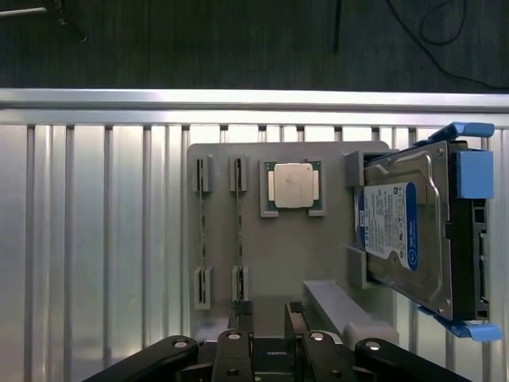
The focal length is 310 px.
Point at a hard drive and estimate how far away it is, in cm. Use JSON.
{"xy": [398, 231], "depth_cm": 22.6}
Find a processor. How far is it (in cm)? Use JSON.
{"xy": [292, 185], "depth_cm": 30.5}
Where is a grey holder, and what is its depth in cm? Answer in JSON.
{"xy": [307, 263], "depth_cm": 31.8}
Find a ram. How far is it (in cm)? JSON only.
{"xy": [238, 231], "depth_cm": 31.3}
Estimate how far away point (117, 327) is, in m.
0.32
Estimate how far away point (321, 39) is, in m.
1.20
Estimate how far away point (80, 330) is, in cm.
31.8
